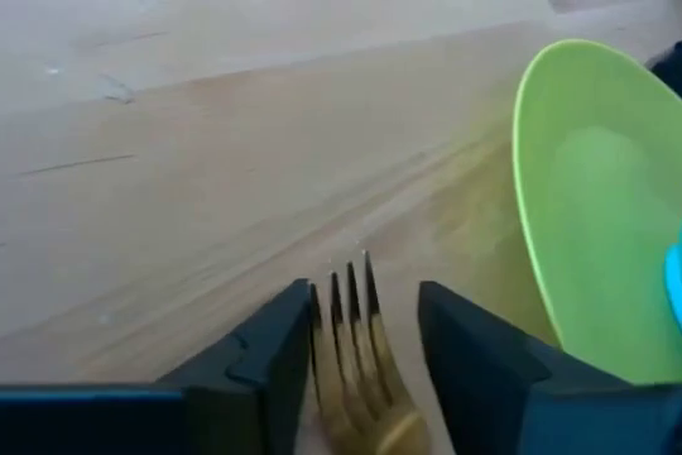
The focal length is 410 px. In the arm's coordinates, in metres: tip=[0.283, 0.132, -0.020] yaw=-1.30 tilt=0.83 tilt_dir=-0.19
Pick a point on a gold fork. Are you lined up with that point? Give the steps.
Gold fork: at (350, 372)
Where the gripper would land, going straight down: (372, 302)
Gap right in the image: about -0.008 m
Gap up in the image: about -0.018 m
Image right, in the arm's axes = (cos(yaw), sin(yaw)) = (cos(-1.30), sin(-1.30)) = (0.267, -0.964)
Image up, in the arm's axes = (-sin(yaw), cos(yaw)) = (0.964, 0.267)
Move = gap right * image right + gap up * image up = -0.008 * (0.267, -0.964) + (-0.018) * (0.964, 0.267) = (-0.019, 0.003) m
Goal = tip + move = (0.283, 0.132) + (-0.019, 0.003) = (0.264, 0.135) m
Distance to move = sqrt((-0.019)^2 + 0.003^2) = 0.019 m
Lined up (within 0.02 m)? 0.019 < 0.02, so yes
